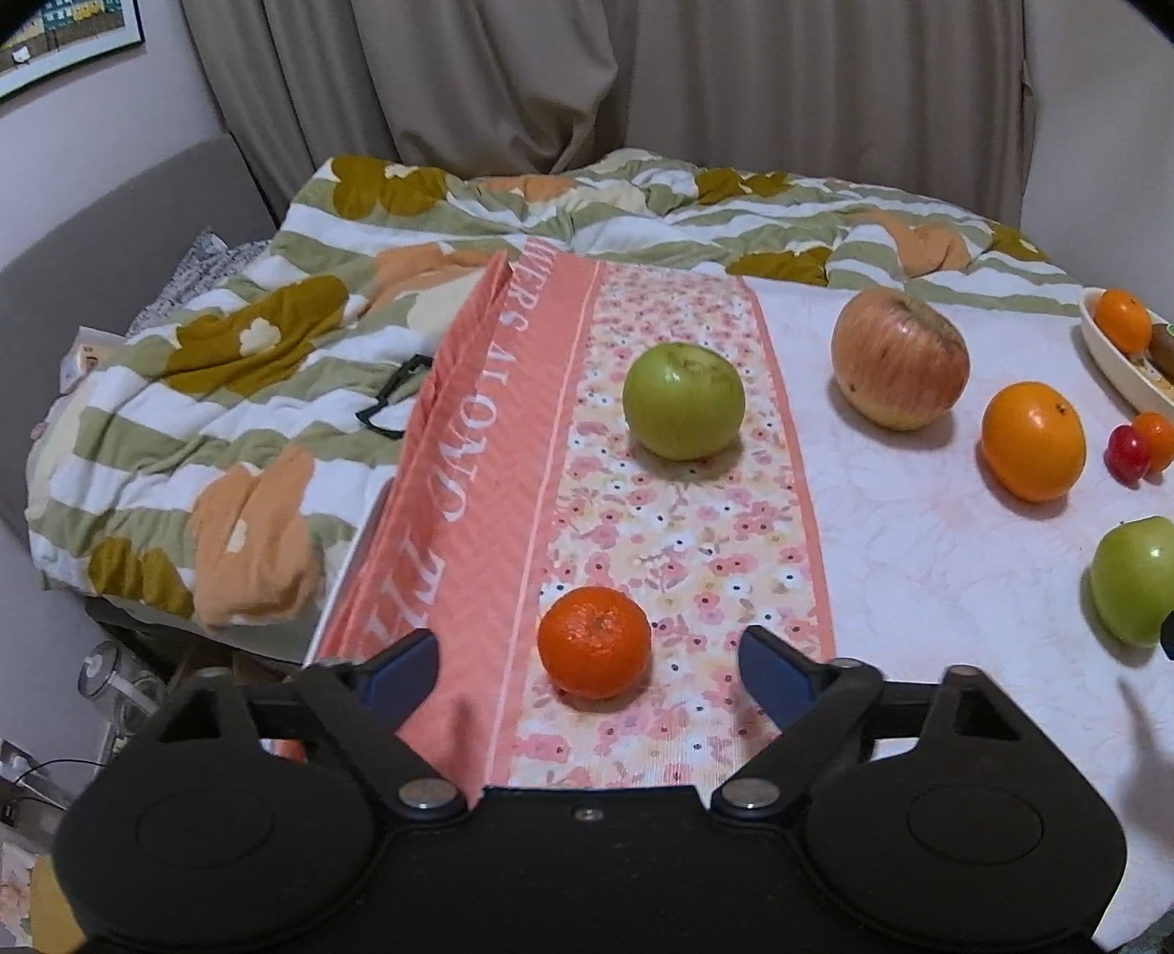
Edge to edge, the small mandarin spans 4cm.
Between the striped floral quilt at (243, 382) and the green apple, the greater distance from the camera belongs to the striped floral quilt.
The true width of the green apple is 5cm.
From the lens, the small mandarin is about 16cm away.
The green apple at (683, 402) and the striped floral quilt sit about 74cm from each other.
